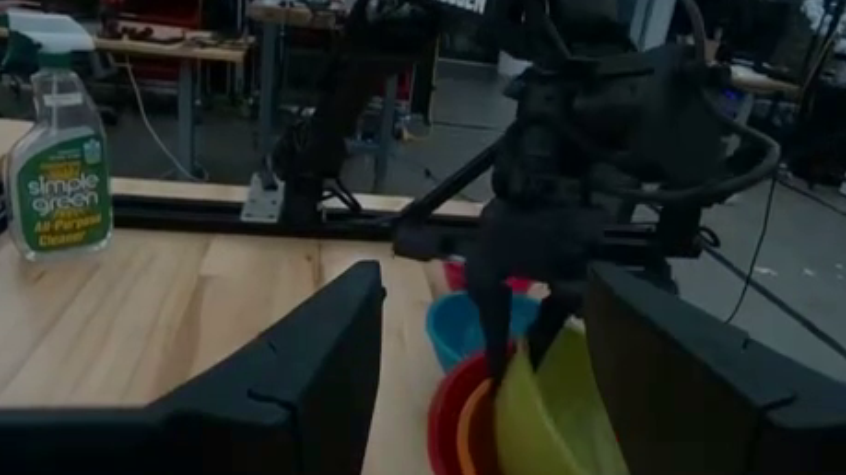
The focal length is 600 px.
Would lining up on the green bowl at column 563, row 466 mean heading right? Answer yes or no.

yes

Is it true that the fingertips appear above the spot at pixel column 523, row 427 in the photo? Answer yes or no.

yes

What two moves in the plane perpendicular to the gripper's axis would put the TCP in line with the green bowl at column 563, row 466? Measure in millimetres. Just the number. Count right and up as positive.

52, -185

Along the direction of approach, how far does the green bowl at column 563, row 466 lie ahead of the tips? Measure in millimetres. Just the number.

144

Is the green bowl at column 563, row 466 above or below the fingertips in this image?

below

